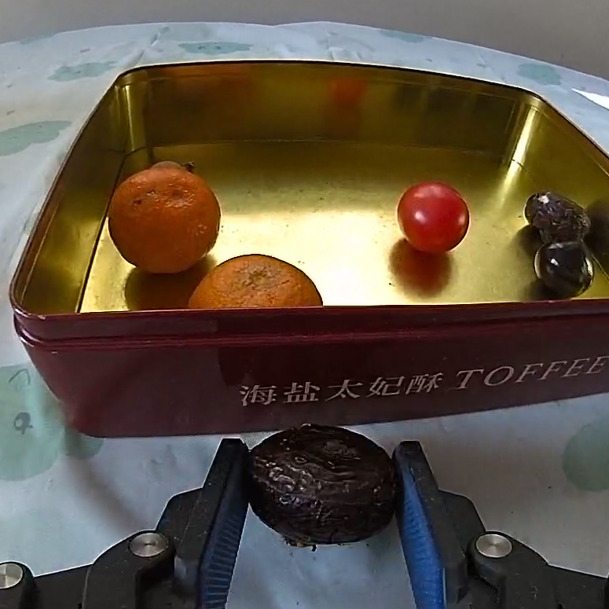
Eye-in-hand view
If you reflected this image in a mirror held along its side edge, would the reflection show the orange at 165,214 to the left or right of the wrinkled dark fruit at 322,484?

right

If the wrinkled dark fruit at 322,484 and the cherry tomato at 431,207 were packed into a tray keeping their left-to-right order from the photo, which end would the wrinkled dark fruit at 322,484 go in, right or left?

left

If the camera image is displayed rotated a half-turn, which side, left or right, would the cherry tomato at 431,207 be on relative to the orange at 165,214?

left

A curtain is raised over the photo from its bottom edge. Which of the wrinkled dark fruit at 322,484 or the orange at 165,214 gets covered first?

the wrinkled dark fruit

